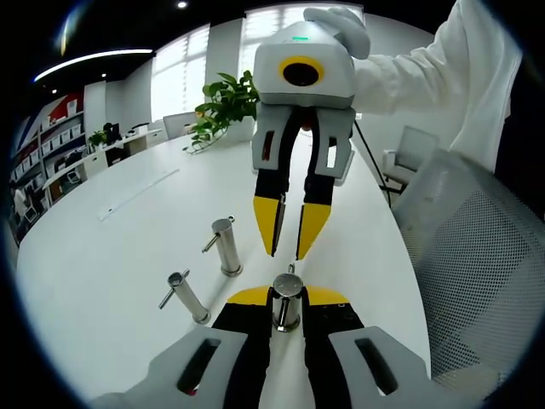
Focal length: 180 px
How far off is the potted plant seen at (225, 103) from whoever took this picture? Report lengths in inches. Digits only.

26.4

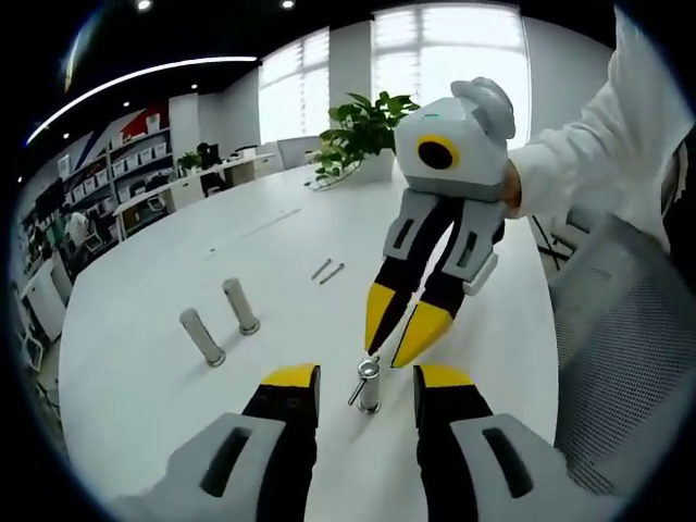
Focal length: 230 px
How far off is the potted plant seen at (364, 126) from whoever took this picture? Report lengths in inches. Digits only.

28.6

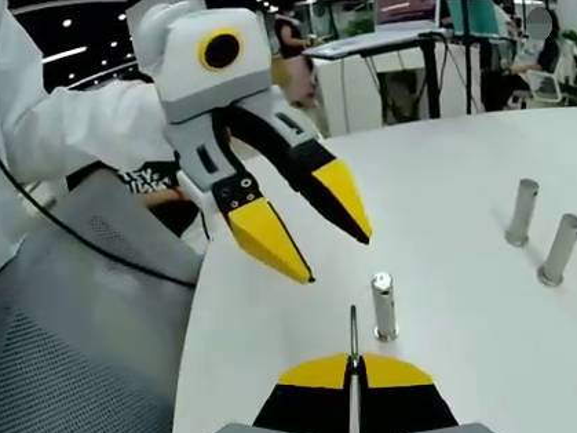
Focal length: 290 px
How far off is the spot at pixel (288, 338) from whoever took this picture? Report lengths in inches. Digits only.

8.7

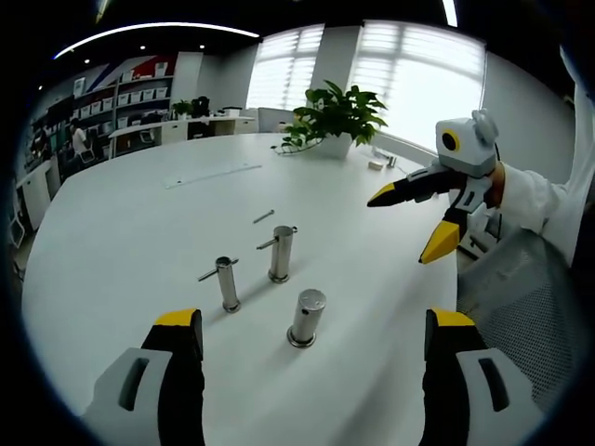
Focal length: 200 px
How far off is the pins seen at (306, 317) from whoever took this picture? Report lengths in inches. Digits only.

5.0

